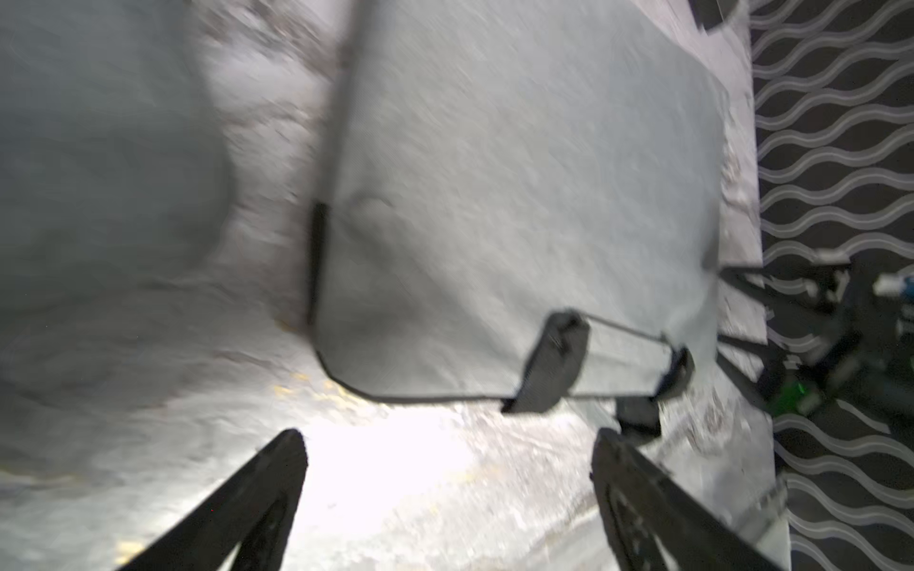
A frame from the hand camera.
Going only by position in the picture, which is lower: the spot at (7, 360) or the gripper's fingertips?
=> the gripper's fingertips
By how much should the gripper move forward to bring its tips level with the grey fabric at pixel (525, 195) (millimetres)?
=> 108 mm
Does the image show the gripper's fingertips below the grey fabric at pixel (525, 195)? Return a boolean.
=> true
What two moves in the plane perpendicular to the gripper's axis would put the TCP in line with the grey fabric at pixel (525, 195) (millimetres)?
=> right by 39 mm; up by 47 mm
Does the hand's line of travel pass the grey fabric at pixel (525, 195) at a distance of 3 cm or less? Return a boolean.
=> false
